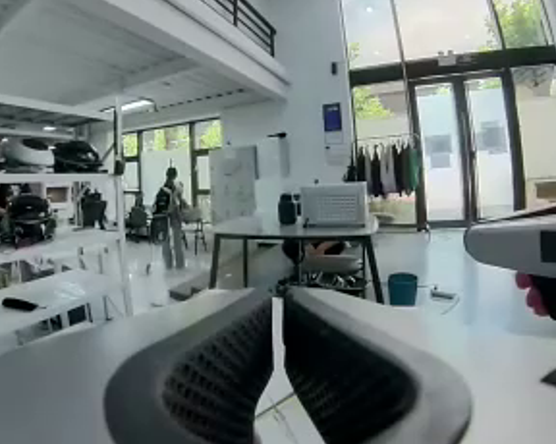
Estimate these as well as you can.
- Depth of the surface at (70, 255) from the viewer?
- roughly 2.33 m
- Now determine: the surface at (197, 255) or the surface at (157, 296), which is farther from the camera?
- the surface at (197, 255)
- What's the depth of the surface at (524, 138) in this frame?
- roughly 3.82 m
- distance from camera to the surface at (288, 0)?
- roughly 4.31 m
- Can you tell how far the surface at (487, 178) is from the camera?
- roughly 4.17 m
